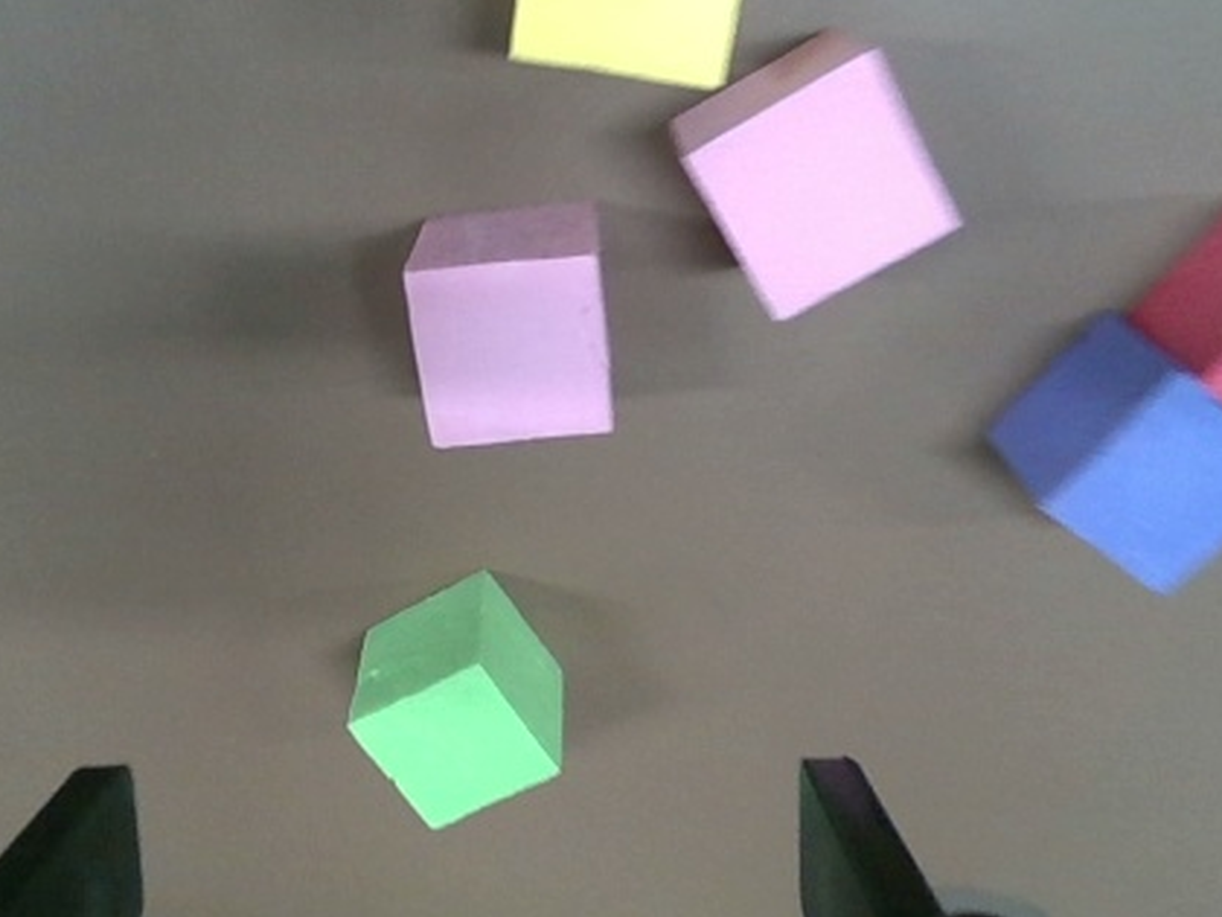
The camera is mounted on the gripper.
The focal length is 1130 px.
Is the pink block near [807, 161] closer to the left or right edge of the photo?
Right.

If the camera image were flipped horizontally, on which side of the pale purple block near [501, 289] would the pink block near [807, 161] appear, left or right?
Left.

